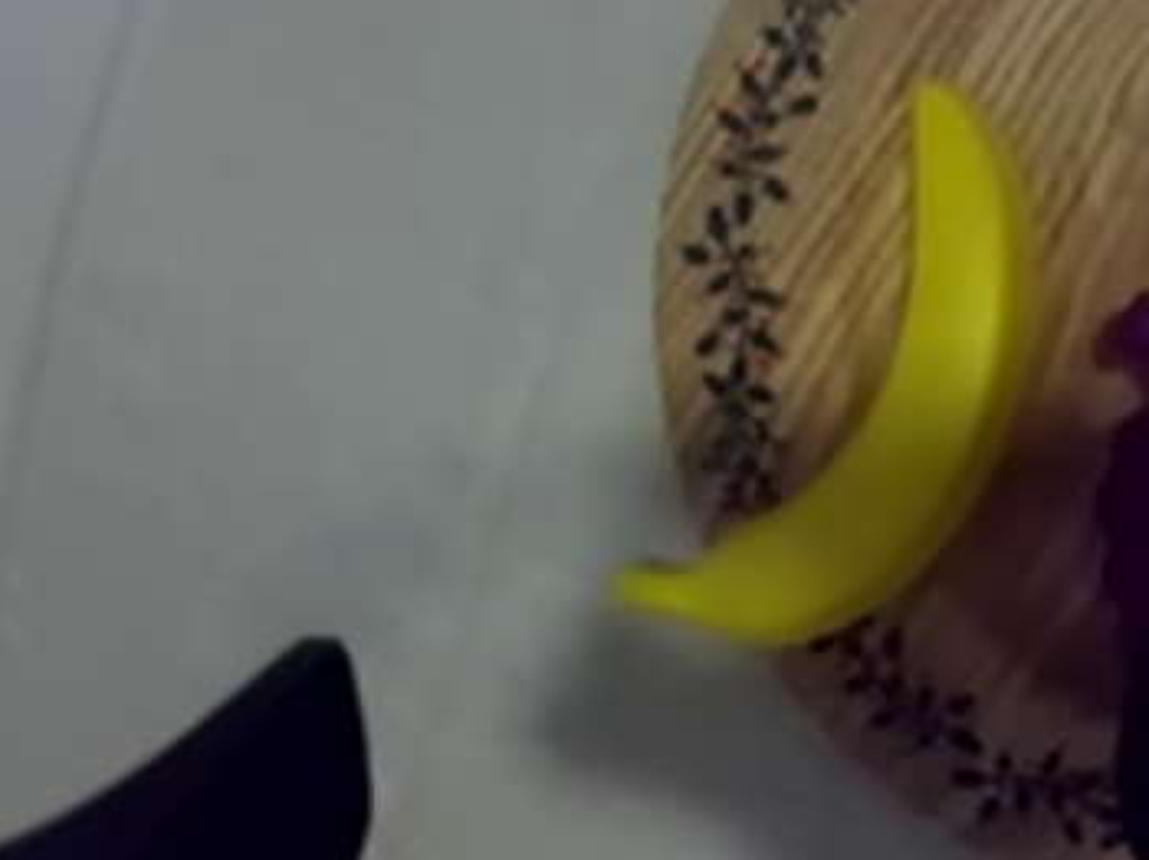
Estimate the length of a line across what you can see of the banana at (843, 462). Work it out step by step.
True span: about 13.5 cm
Endpoints: (736, 639), (1020, 173)
Span in pixels = sqrt((1020 - 736)^2 + (639 - 173)^2) = 546 px
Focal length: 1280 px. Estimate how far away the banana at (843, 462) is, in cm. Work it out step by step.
Distance from the camera = focal length * true span / span in pixels = 1280 * 13.5 / 546 = 31.6 cm
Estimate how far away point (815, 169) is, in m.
0.324
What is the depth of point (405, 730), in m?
0.395
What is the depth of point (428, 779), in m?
0.394
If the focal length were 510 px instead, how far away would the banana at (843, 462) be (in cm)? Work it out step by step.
Distance from the camera = focal length * true span / span in pixels = 510 * 13.5 / 546 = 12.6 cm
